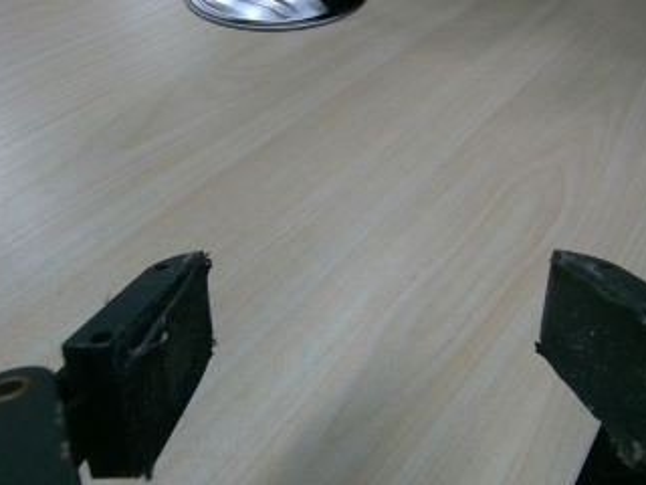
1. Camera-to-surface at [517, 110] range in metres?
0.252
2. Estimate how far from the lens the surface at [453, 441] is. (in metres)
0.140
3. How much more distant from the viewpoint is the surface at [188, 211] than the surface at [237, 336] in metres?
0.040
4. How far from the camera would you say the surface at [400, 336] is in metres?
0.164
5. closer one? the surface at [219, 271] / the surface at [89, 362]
surface at [89, 362]
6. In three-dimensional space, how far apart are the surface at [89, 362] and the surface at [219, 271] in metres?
0.120
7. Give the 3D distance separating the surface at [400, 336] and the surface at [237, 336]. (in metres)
0.061
